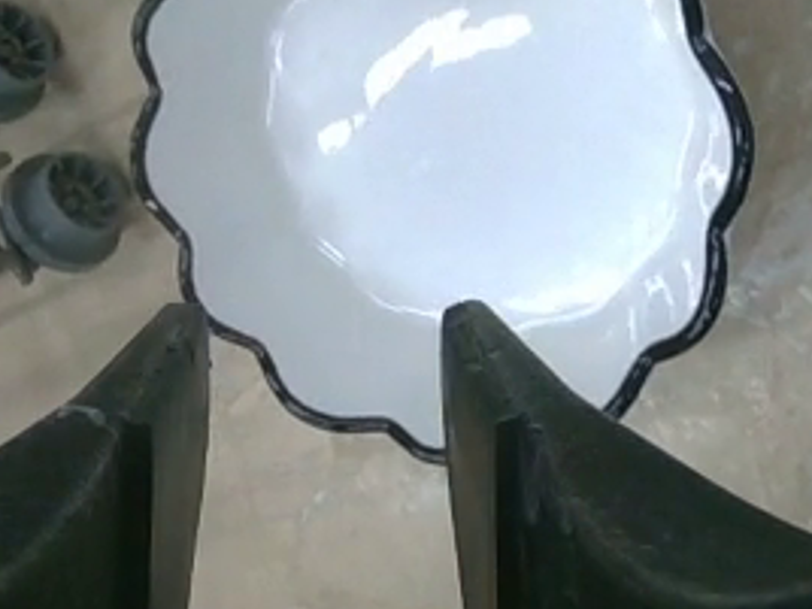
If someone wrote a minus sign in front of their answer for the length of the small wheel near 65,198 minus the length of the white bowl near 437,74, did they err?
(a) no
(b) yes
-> a
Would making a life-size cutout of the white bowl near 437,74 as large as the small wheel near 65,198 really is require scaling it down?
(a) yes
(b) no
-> a
